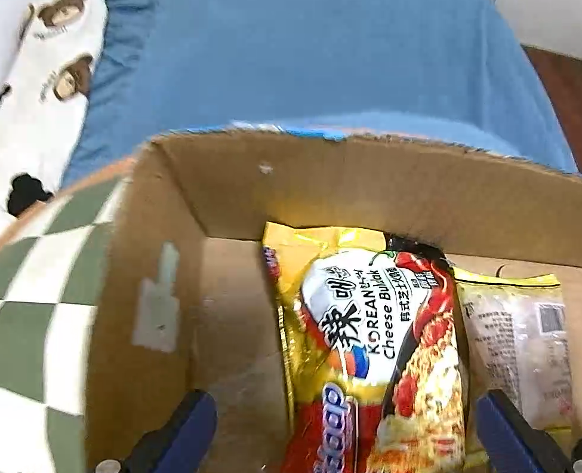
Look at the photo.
Which of the noodle pack near <372, 381> and the surface at <526, 8> is at the greater distance from the camera?
The surface at <526, 8>.
I need to know: is the surface at <310, 375> nearer the camera than the surface at <111, 52> is? Write 1 for yes and 0 for no.
1
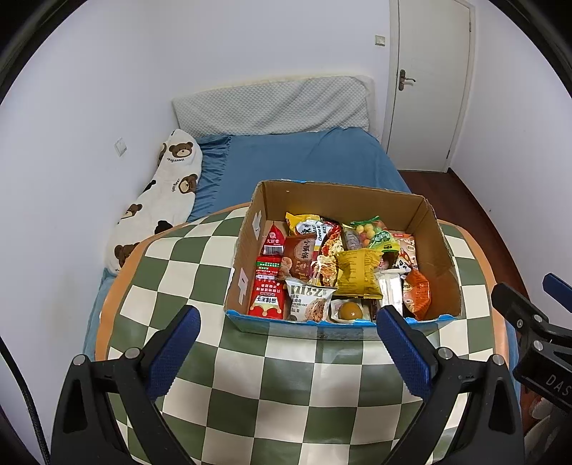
Which of the dozen snack packets near <357, 275> and the surface at <388, 88> is at the greater distance from the camera?
The surface at <388, 88>.
I need to know: is the surface at <208, 187> nearer the camera than the surface at <431, 313> is? Write 1 for yes and 0 for no.
0
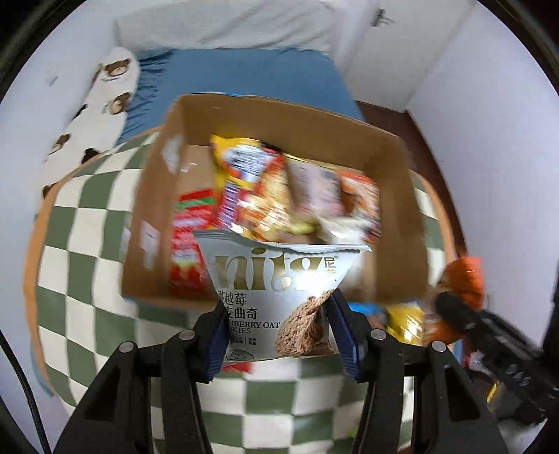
Which of the blue sheet near <245, 73> and the silver cranberry oat cookie bag near <276, 290> is at the greater distance from the camera?
The blue sheet.
I need to know: is the cardboard box near <304, 115> nearer the camera than the surface at <386, 163> is? Write 1 for yes and 0 for no.
1
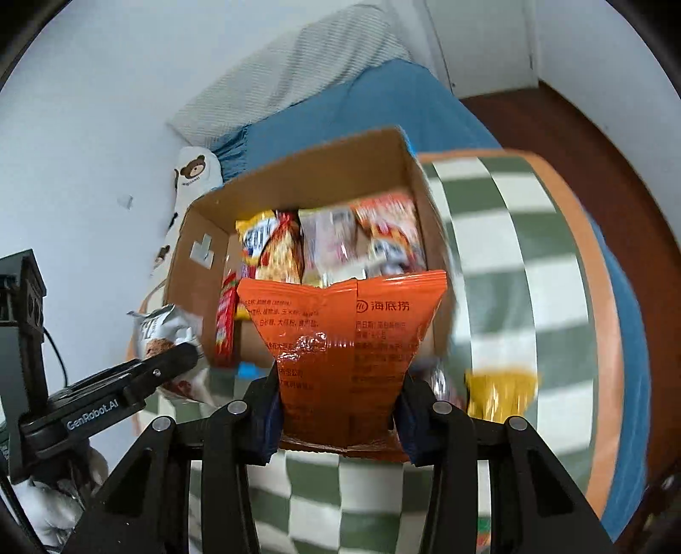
Which of the orange snack bag near <341, 333> and the surface at <423, 122> is at the greater distance from the camera?
The surface at <423, 122>.
I need to know: is the silver bag near <162, 333> nearer the camera than the yellow packet near <498, 392> is? Write 1 for yes and 0 for no.
1
